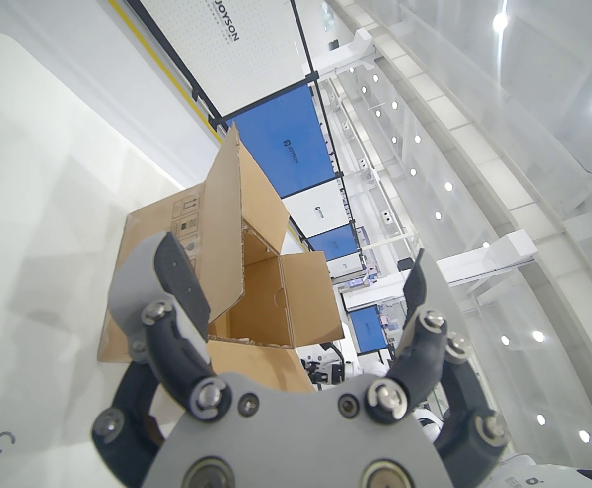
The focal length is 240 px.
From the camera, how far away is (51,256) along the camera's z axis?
11.04 inches

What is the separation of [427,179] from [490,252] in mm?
2620

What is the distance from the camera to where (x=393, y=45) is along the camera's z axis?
613.3cm

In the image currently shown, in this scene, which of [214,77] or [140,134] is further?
[214,77]

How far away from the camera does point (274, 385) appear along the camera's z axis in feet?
1.115

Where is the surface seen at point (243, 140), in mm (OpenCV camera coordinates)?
(-601, -1188, 2668)

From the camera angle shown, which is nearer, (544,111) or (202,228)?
(202,228)

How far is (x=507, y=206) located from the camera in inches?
179.69

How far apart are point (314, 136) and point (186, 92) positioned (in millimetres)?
1405

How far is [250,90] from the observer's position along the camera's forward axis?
2212 millimetres

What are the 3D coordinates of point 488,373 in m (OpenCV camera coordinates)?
(4.748, 3.211, 5.574)

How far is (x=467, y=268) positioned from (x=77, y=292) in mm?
6376

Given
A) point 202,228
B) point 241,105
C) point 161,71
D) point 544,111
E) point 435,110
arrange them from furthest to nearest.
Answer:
point 435,110 > point 544,111 > point 241,105 > point 161,71 > point 202,228

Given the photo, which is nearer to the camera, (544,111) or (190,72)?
(190,72)

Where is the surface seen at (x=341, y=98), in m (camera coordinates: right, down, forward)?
(1.441, -4.602, 7.245)

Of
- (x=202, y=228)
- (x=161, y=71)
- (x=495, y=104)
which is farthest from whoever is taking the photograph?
(x=495, y=104)

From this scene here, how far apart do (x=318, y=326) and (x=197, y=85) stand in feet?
8.043

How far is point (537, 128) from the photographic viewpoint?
394.6 centimetres

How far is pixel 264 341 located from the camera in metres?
0.538

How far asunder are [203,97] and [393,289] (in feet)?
19.770

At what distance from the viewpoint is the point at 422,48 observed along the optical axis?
5637 mm

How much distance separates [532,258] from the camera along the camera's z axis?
438.2 centimetres

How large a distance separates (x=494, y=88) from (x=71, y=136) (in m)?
6.696
